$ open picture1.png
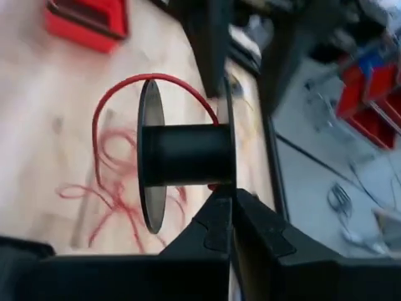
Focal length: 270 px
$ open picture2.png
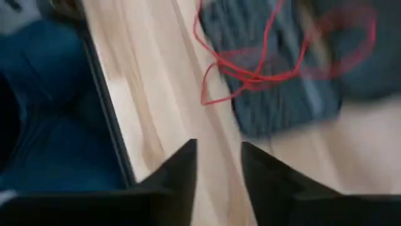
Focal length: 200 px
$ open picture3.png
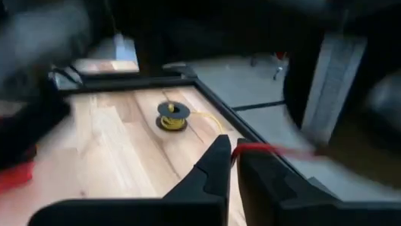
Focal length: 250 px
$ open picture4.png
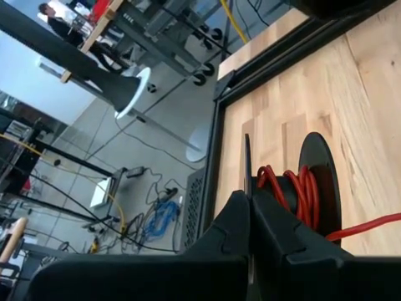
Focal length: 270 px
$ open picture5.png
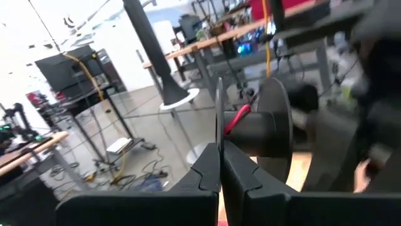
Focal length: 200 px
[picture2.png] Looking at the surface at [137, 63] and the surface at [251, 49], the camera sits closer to the surface at [251, 49].
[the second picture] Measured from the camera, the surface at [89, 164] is 52.9 cm away.
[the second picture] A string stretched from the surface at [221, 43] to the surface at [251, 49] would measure 3.2 cm.
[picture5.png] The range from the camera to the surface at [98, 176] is 251.9 cm.
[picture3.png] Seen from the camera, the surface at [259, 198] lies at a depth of 7.3 cm.
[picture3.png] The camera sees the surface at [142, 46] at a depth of 9.0 cm.
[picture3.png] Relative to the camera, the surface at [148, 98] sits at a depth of 59.2 cm.
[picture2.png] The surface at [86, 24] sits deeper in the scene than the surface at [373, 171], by 12.2 cm.
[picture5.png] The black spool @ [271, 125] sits 13.4 cm from the camera.
